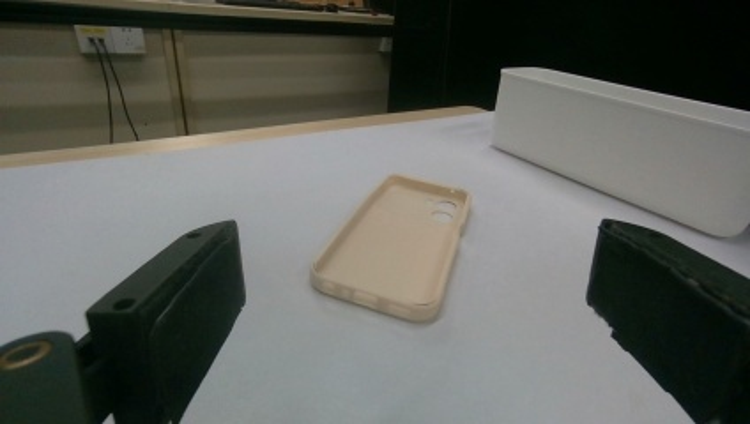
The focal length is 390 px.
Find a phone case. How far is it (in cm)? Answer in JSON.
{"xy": [395, 246], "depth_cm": 28.2}
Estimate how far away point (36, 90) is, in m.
1.105
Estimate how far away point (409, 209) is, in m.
0.331
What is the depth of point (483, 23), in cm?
123.0
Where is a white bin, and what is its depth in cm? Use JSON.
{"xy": [628, 140], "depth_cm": 36.2}
